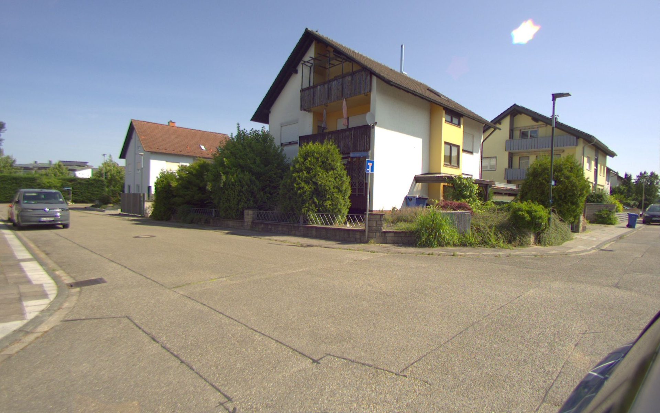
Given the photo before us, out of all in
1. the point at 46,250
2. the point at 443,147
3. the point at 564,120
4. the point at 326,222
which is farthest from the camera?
the point at 564,120

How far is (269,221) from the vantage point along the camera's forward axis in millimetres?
17851

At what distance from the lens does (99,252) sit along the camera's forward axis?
935 cm

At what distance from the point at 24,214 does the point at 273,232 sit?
11.4m

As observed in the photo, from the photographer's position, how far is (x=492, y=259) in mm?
8702

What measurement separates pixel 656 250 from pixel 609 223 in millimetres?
16383

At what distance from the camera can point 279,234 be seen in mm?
14459

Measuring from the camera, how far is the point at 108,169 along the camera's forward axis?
66859 millimetres

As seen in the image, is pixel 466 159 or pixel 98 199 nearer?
pixel 466 159

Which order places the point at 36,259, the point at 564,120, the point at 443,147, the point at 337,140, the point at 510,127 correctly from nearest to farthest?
the point at 36,259, the point at 337,140, the point at 443,147, the point at 564,120, the point at 510,127

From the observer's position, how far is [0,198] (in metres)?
49.6

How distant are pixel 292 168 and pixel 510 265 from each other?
9.50m

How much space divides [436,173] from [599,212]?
52.7 ft

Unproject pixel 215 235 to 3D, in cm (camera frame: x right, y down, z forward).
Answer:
(-452, 131, 1395)

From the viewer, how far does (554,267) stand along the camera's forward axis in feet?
25.2

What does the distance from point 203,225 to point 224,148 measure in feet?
14.9

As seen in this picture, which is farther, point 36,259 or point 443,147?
point 443,147

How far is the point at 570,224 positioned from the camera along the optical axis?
14095mm

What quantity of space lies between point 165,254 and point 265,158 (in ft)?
39.1

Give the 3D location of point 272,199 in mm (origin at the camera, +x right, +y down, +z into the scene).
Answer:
(-2922, -192, 18823)

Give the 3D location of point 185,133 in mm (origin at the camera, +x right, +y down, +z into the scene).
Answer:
(-19438, -9237, 47484)

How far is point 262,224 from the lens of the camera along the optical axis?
16246 mm

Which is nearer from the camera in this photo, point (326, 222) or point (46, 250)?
point (46, 250)
